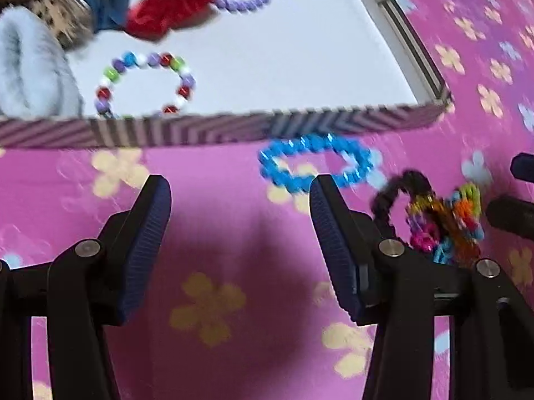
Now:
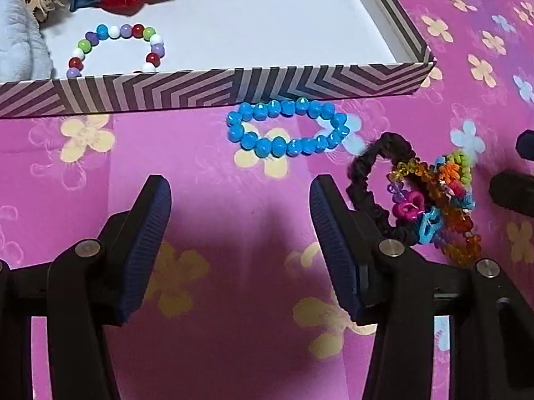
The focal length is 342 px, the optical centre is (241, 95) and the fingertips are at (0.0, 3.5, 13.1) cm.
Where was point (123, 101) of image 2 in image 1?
[158, 138]
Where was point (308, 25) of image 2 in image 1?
[332, 58]
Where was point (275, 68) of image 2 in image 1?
[309, 111]
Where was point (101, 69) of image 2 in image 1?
[133, 104]
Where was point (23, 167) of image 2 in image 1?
[54, 201]
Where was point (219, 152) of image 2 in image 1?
[251, 187]
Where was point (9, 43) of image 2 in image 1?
[37, 74]
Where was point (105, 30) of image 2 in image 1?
[132, 58]
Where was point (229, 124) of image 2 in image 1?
[261, 161]
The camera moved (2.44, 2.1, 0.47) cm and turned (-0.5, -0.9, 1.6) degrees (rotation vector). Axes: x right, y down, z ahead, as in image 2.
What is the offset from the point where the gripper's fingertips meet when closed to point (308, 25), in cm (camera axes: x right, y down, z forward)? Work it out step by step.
Match in image 1: (332, 58)
Lens distortion: small
Corrected for the turn = (332, 58) rotated by (0.5, 0.9, -1.6) degrees = (337, 52)
Disparity in x = 337 - 308 = 29 px
Pixels from centre = 337 - 241 = 96 px
Depth = (focal length * move right - pixels from centre * move ahead) / disparity = (342 * 2.44 - 96 * 0.47) / 29 = (834.48 - 45.12) / 29 = 789.36 / 29 = 27.2 cm
Right of the camera ~ 5.5 cm
Down from the camera ~ -5.7 cm
Offset = (right, down, depth) - fingertips = (5.5, -5.7, 27.2) - (0.0, 3.5, 13.1) = (5.5, -9.2, 14.1) cm
Would the fingertips close on that exact spot? no
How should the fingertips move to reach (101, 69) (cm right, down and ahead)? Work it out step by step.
Match in image 1: (133, 104)
Lens distortion: too large to triangulate
Depth by eye ~ 22.1 cm
Right of the camera ~ -9.7 cm
Down from the camera ~ -1.8 cm
Offset = (right, down, depth) - fingertips = (-9.7, -1.8, 22.1) - (0.0, 3.5, 13.1) = (-9.7, -5.3, 9.0) cm
Would the fingertips close on that exact spot? no
